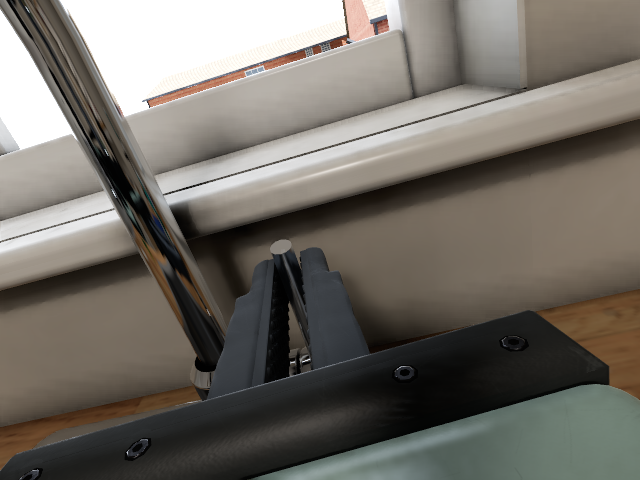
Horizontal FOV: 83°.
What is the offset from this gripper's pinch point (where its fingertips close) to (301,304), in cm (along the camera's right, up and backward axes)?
(0.4, -1.3, 0.9)

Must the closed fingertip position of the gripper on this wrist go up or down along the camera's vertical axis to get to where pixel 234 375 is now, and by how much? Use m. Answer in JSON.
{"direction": "down", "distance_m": 0.018}

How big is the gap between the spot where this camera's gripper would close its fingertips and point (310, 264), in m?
0.028

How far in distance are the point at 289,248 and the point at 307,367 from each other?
9.1 centimetres

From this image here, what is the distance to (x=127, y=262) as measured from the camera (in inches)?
10.70

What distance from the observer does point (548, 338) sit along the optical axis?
0.212 feet

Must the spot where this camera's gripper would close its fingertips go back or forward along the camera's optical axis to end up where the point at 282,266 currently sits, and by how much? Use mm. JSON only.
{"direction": "back", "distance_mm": 25}

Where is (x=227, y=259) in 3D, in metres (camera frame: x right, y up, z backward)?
(-0.070, -0.015, -0.270)

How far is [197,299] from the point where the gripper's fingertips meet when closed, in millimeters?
55

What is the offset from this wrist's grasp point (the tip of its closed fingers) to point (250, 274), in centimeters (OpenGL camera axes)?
(-4.0, -0.8, -9.2)

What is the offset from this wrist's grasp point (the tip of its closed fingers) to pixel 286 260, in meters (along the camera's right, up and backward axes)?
(-0.001, 0.009, 0.027)

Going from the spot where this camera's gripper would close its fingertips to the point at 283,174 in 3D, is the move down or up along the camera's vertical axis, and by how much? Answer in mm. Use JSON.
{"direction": "up", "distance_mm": 55}

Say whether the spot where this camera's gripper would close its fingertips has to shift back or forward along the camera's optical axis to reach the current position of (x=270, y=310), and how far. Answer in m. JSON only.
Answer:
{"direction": "back", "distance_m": 0.056}

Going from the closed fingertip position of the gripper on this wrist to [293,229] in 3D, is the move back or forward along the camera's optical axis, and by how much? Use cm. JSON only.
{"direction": "forward", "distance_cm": 7.6}

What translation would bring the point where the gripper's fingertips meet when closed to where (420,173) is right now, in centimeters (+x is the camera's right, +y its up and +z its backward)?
(6.9, 5.5, -1.3)

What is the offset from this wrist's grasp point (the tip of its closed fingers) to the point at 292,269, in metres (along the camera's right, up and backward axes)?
(0.001, 0.005, 0.023)

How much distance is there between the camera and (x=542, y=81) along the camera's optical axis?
218mm

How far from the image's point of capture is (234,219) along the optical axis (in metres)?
0.209
